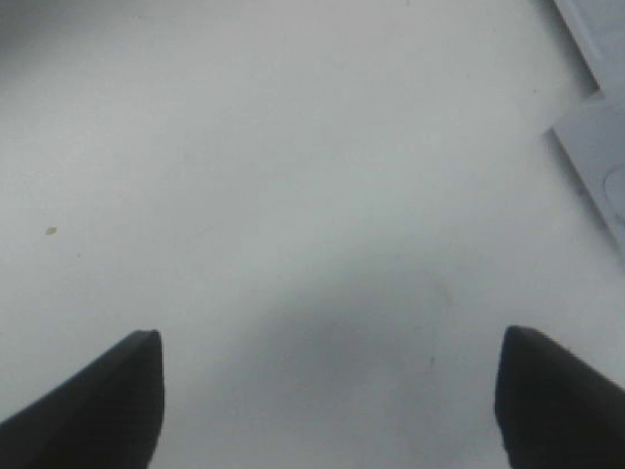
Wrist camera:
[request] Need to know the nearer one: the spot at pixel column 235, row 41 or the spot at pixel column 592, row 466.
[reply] spot at pixel column 592, row 466
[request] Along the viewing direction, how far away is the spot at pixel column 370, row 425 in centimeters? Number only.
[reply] 28.3
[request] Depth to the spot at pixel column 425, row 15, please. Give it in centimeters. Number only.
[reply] 28.5
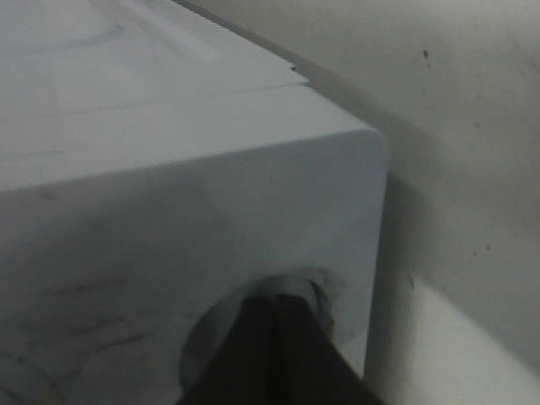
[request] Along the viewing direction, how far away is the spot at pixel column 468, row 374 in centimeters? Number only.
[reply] 13.3
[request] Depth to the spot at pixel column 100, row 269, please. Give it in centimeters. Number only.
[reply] 9.4
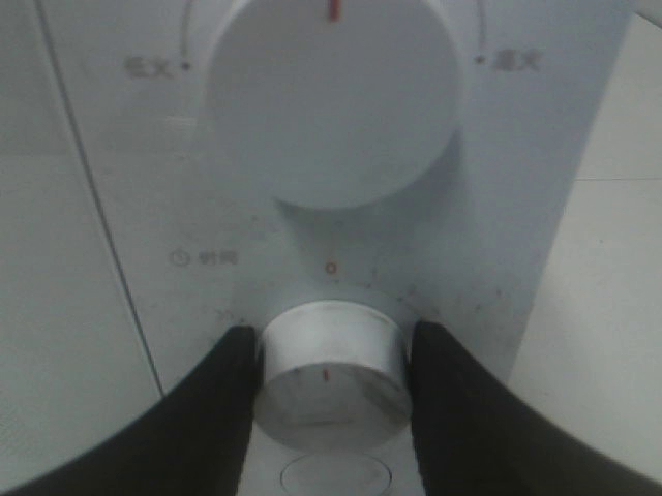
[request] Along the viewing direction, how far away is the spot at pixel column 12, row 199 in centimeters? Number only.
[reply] 10.3
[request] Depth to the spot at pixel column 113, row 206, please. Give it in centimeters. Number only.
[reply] 10.3
